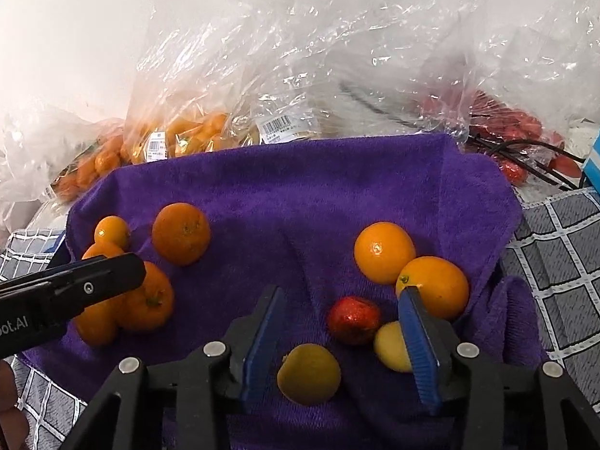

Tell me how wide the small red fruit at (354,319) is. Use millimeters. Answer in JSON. {"estimate_mm": 24}
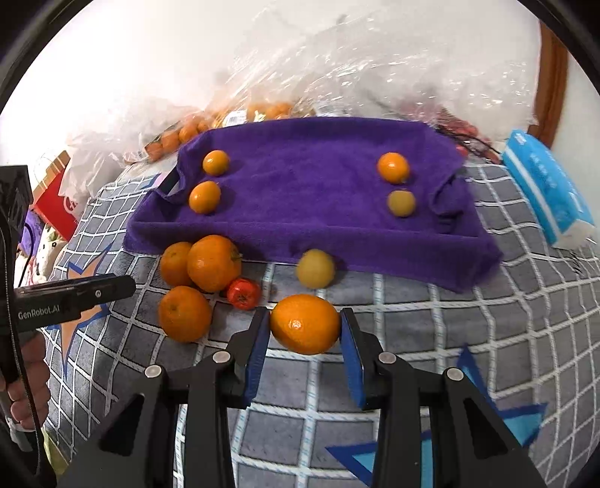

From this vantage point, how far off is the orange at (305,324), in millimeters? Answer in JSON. {"estimate_mm": 104}
